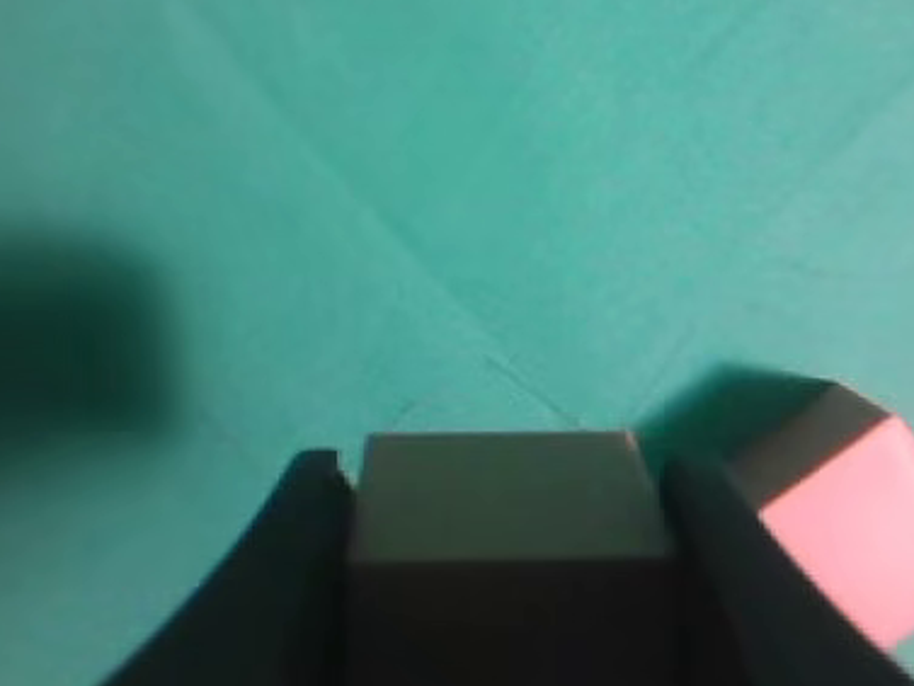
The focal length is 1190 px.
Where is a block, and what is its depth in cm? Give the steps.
Pixel: (512, 570)
Opposite edges: (347, 625), (675, 625)
Size in pixels = 675 − 347 = 328 px
Physical size ≈ 2.8 cm
Depth = focal length × physical size / size in pixels = 1190 × 2.8 / 328 = 10.2 cm
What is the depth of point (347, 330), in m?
0.217
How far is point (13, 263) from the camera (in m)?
0.215
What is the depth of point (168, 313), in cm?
21.6
